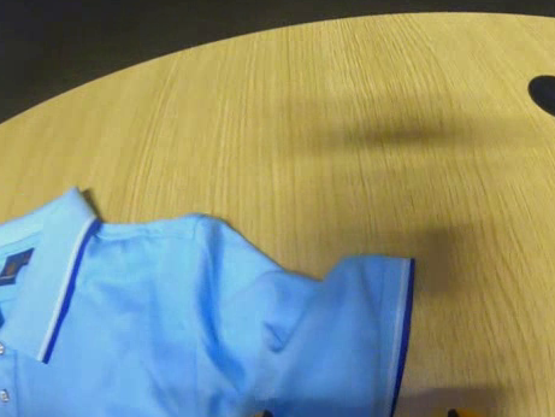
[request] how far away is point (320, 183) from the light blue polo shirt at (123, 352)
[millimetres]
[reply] ~143 millimetres
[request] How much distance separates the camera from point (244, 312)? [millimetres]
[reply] 174 millimetres from the camera.
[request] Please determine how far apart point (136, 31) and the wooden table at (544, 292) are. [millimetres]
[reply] 368 millimetres or so.
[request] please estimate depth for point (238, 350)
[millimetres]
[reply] It's 165 millimetres away.
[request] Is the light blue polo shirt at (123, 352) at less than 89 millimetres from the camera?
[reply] nope
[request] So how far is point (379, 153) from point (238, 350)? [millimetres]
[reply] Somewhere around 137 millimetres.
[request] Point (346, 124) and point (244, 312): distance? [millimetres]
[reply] The distance is about 135 millimetres.
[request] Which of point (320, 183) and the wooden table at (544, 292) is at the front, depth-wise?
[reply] The wooden table at (544, 292) is in front.
